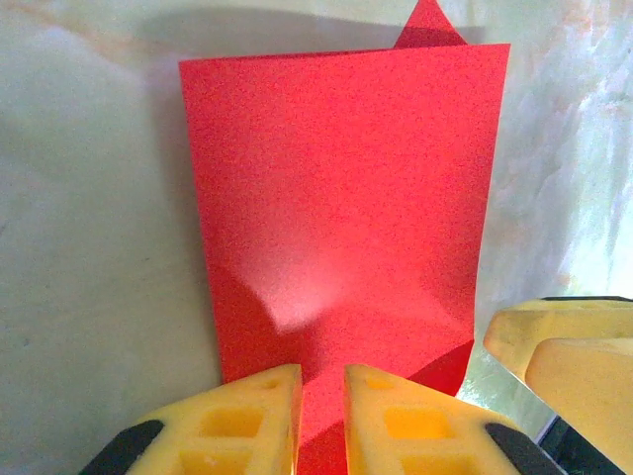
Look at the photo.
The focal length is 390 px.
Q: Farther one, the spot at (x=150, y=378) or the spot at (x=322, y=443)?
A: The spot at (x=322, y=443).
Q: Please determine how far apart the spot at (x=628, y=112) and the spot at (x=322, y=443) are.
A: 10.7 in.
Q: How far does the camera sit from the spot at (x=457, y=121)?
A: 4.2 in.
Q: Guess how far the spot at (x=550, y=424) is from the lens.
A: 12.9 in.
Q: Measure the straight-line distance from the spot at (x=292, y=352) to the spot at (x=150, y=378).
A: 1.2 in.
